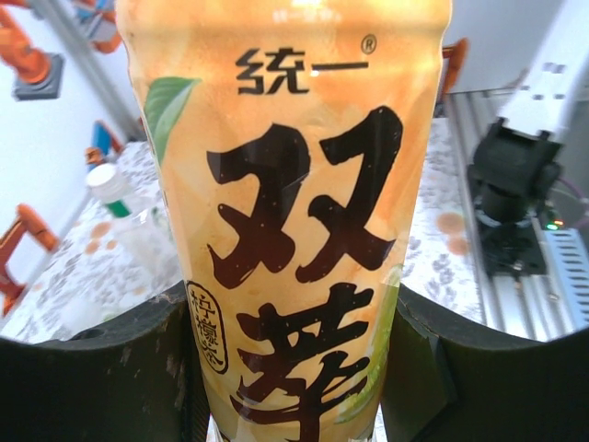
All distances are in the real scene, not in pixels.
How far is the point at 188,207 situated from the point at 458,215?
1.731 ft

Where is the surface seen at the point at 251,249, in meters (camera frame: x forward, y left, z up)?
(0.066, 0.007, -0.005)

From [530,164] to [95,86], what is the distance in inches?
33.17

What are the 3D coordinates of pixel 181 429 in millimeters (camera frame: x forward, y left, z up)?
(90, 28, -53)

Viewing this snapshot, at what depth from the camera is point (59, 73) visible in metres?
0.721

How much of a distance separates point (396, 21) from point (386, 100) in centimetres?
1.1

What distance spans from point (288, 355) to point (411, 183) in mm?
45

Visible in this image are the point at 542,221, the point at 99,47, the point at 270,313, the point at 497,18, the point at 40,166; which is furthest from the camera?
the point at 99,47

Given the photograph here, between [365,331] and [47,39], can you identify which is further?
[47,39]

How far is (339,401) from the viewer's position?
8.9 cm

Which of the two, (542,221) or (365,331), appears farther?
(542,221)

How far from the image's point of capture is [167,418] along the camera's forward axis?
0.081 m

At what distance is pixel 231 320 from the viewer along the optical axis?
0.075m

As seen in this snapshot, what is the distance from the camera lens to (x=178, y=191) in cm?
6.6

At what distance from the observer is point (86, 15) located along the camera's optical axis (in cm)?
69.9

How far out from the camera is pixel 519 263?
446 millimetres

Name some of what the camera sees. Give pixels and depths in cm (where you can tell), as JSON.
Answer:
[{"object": "clear plastic bottle", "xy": [143, 244]}, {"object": "amber-yellow bottle", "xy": [294, 230], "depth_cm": 6.5}]

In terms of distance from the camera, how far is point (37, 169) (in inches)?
26.67
